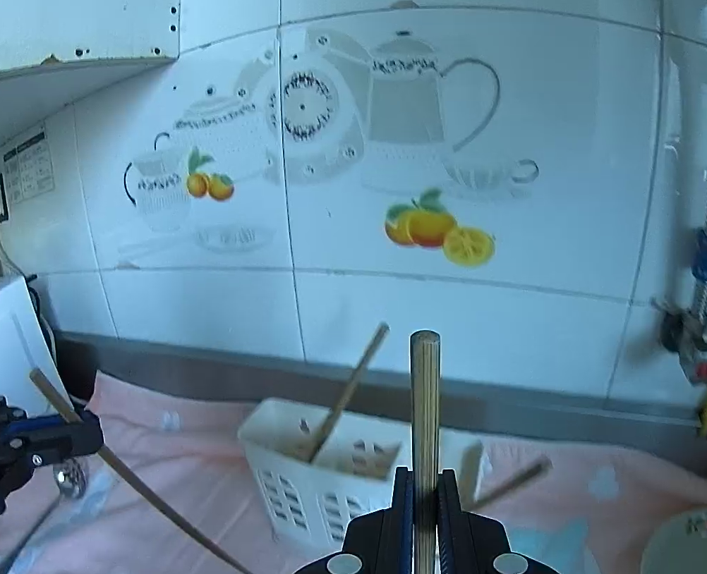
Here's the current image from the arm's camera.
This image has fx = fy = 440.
Which one is closer to the lens, the spot at pixel (97, 295) or the basket seen at (322, 493), in this image?
Answer: The basket seen at (322, 493)
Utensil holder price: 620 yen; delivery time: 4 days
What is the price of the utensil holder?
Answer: 620 yen
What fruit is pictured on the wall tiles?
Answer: The tiles are decorated with orange citrus fruit with green leaves, one of them cut open.
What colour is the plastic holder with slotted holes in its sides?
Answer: The plastic holder is white.
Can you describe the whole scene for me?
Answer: A gripper holds a wooden stick upright in front of a tiled wall printed with kitchenware and fruit. Below the wall, a slotted plastic holder with a stick in it rests on a patterned cloth. At the left, another gripper holds a second thin stick.
